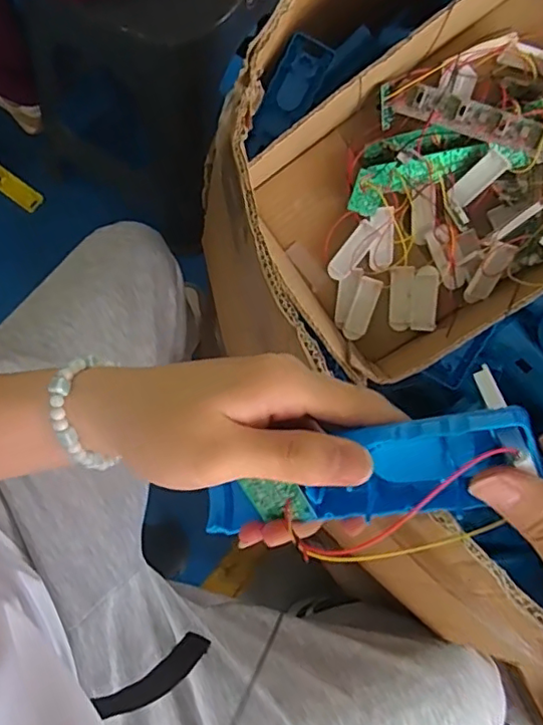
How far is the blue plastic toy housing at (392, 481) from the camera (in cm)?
25.1
